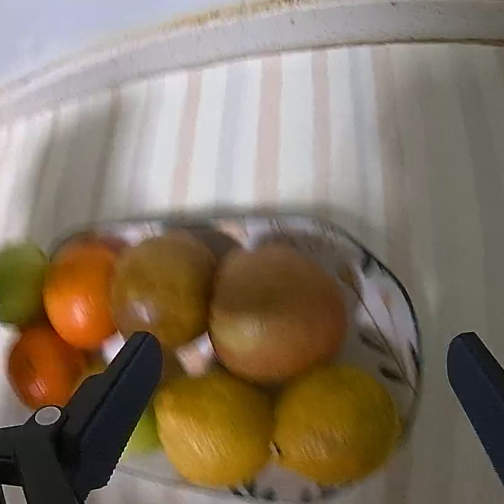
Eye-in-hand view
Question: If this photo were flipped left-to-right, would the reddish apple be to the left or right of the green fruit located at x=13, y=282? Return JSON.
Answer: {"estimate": "left"}

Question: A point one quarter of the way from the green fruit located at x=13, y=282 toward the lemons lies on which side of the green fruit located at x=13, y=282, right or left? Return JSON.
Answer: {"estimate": "right"}

